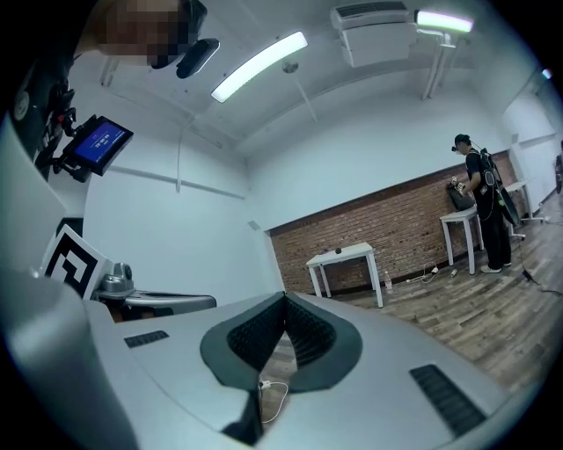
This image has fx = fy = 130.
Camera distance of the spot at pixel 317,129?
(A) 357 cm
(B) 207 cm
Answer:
(B)
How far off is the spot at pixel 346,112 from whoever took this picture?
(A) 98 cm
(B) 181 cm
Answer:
(B)
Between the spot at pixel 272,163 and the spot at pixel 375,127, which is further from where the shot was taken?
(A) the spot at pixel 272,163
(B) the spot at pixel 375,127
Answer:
(A)
